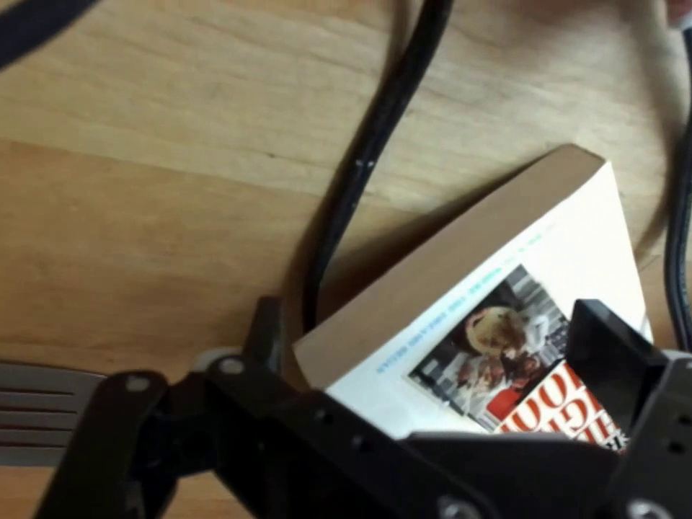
Q: distance camera the spot at pixel (x=160, y=46)
Roughly is fine. Don't use digits.
A: Twelve centimetres.
Q: i need the depth for the spot at pixel (x=457, y=259)
Roughly is fine. Don't use digits.
A: Sixteen centimetres.
Q: Can you measure the spot at pixel (x=571, y=48) to the white paperback book located at (x=473, y=324)? Roughly is fine. Don't use digits.
A: Eight centimetres.
Q: How far is the white paperback book located at (x=473, y=324) from where the picture was taken? Roughly is fine. Don't use digits.
A: Sixteen centimetres.
Q: The spot at pixel (x=426, y=227) farther than the spot at pixel (x=571, y=48) by? Roughly is fine. Don't use digits.
A: Four centimetres.
